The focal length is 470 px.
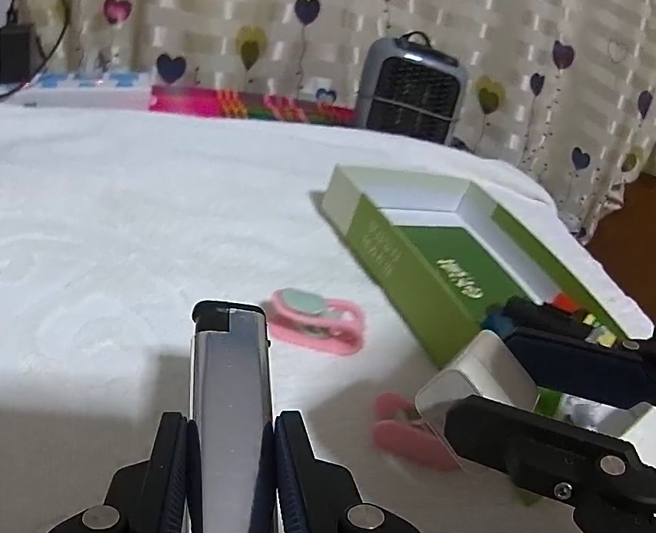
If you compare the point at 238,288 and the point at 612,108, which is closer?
the point at 238,288

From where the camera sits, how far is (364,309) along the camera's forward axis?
269mm

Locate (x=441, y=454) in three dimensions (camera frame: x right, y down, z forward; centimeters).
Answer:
(5.2, 7.9, 19.1)

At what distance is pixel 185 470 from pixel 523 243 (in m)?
0.325

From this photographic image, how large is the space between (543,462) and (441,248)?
0.256 m

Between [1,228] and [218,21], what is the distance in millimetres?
544

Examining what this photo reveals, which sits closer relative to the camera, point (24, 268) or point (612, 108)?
point (24, 268)

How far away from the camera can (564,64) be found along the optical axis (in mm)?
892

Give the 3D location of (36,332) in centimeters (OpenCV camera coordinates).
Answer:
(-13.0, 2.9, 18.2)

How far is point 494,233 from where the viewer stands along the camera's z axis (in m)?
0.379

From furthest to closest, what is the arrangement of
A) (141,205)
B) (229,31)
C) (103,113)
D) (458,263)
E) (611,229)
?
1. (611,229)
2. (229,31)
3. (103,113)
4. (458,263)
5. (141,205)

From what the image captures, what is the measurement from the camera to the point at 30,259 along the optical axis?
216mm

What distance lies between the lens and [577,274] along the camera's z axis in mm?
413

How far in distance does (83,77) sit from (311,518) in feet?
1.707

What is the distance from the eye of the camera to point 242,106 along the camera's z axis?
546 millimetres

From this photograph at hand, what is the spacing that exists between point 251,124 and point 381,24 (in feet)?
1.463

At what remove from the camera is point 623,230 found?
1.000 meters

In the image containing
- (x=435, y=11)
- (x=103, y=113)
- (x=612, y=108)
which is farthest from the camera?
(x=612, y=108)

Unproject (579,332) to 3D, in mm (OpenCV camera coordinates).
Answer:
(154, 35, 255)

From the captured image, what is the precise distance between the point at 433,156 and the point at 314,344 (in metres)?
0.325

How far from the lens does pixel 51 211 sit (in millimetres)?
253

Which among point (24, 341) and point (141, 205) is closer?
point (24, 341)

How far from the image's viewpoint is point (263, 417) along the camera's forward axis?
11.5 cm
